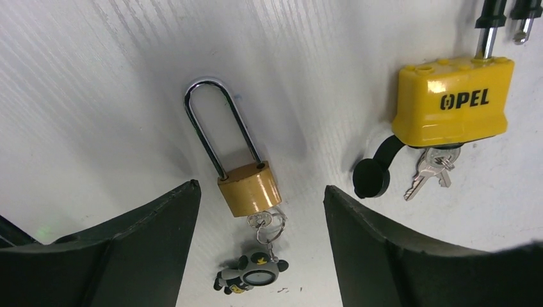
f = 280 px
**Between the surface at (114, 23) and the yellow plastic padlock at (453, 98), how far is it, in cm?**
Somewhere around 14.9 cm.

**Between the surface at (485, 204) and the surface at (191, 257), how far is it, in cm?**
Somewhere around 22.0 cm.

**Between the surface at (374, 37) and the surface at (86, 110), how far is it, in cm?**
Somewhere around 14.0 cm.

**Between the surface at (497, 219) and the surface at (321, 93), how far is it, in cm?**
Somewhere around 19.2 cm.

